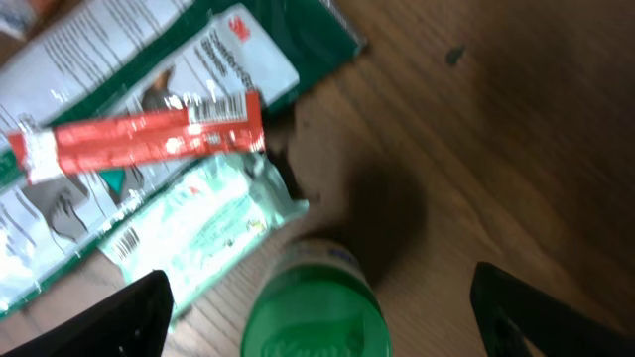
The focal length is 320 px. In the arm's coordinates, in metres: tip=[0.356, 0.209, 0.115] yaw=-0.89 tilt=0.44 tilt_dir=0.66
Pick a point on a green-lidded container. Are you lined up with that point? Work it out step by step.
Green-lidded container: at (316, 317)
Spot straight below the gripper: (313, 230)
Error right in the image ≈ 0.001 m
Error up in the image ≈ -0.023 m
Image right, in the arm's axes = (cos(yaw), sin(yaw)) = (cos(-0.89), sin(-0.89)) = (0.629, -0.777)
Image up, in the arm's axes = (-sin(yaw), cos(yaw)) = (0.777, 0.629)
Move = error right · image right + error up · image up = 0.001 · (0.629, -0.777) + (-0.023) · (0.777, 0.629) = (-0.017, -0.015) m
New position = tip + move = (0.356, 0.209) + (-0.017, -0.015) = (0.339, 0.194) m
Distance to move = √((-0.017)² + (-0.015)²) = 0.023 m
Lined up (within 0.02 m)? 0.023 ≥ 0.02, so no
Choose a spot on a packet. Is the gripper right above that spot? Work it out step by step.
Packet: at (194, 231)
Spot straight below the gripper: (313, 230)
Error right in the image ≈ -0.071 m
Error up in the image ≈ 0.002 m
Image right, in the arm's axes = (cos(yaw), sin(yaw)) = (cos(-0.89), sin(-0.89)) = (0.629, -0.777)
Image up, in the arm's axes = (-sin(yaw), cos(yaw)) = (0.777, 0.629)
Move = error right · image right + error up · image up = -0.071 · (0.629, -0.777) + 0.002 · (0.777, 0.629) = (-0.043, 0.056) m
New position = tip + move = (0.356, 0.209) + (-0.043, 0.056) = (0.313, 0.265) m
Distance to move = √((-0.043)² + 0.056²) = 0.071 m
Lined up (within 0.02 m)? 0.071 ≥ 0.02, so no
